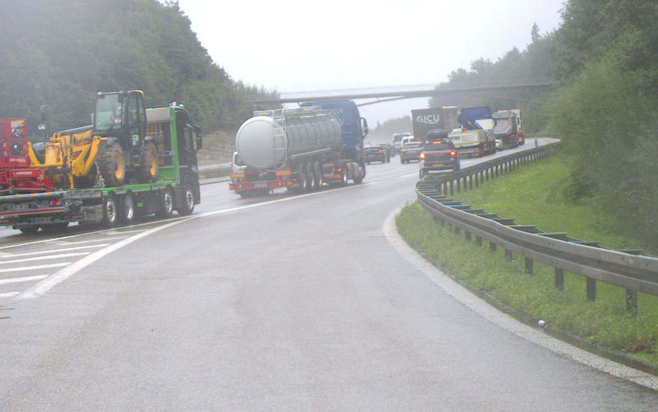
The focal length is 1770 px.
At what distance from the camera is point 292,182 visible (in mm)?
66015

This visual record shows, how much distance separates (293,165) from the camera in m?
65.9

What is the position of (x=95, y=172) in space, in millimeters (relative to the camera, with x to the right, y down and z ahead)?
(-6067, -871, 46002)

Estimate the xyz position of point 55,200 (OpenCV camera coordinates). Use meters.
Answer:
(-6.62, -0.13, 42.90)

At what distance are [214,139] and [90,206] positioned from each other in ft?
28.9

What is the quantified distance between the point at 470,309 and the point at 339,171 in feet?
181

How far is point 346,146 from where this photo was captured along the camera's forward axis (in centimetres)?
7307

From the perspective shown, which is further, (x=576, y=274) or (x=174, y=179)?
(x=174, y=179)

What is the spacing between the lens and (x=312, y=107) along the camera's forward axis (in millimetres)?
70363

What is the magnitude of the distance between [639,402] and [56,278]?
49.3 ft

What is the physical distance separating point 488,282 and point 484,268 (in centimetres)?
100

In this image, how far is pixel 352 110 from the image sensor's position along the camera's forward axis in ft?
254

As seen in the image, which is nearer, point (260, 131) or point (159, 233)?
point (159, 233)

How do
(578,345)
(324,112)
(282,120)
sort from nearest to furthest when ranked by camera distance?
(578,345)
(282,120)
(324,112)

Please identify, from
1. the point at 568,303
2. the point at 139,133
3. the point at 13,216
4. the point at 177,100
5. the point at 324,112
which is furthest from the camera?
the point at 324,112

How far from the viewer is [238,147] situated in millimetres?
66290

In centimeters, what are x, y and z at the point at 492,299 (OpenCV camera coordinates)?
(188, 106, 2033)

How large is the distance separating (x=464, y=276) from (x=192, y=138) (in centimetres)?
2801

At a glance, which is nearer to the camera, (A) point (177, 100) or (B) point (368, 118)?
(A) point (177, 100)

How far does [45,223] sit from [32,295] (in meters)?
23.4

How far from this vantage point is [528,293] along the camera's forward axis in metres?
19.4

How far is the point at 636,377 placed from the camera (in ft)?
42.6

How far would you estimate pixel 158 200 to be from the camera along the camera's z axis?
48.2 metres
